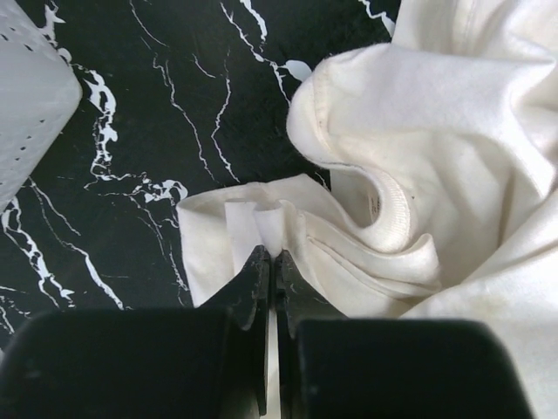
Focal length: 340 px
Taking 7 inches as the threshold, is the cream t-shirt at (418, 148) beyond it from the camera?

no

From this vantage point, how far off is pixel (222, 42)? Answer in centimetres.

The depth of pixel (222, 42) is 17.7 centimetres.

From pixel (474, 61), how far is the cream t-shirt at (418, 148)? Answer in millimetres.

The distance from pixel (474, 61) to the cream t-shirt at (418, 148) is 43 millimetres.

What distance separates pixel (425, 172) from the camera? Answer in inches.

Pixel (425, 172) is at a depth of 5.9 inches.

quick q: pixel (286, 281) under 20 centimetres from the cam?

yes

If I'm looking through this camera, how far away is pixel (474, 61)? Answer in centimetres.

Pixel (474, 61) appears at a camera distance of 10.5 centimetres.

